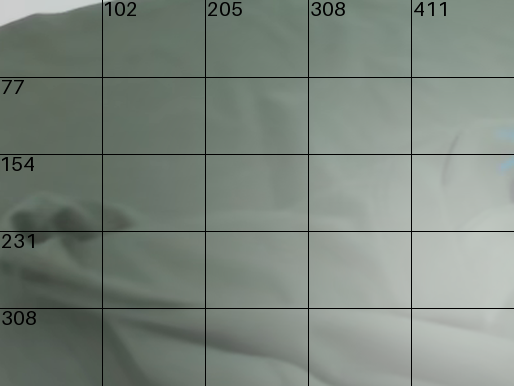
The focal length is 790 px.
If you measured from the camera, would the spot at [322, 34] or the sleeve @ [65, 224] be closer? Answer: The sleeve @ [65, 224]
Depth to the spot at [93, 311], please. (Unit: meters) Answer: Roughly 0.281 metres
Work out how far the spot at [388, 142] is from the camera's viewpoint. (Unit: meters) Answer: Roughly 0.382 metres
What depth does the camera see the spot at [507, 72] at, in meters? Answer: Roughly 0.440 metres
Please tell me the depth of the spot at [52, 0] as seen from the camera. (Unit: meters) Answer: Roughly 0.484 metres
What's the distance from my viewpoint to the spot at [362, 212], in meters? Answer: Roughly 0.323 metres
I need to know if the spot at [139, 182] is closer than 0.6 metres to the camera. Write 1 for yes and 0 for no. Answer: 1
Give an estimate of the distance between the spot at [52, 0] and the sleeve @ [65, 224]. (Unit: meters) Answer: Roughly 0.224 metres
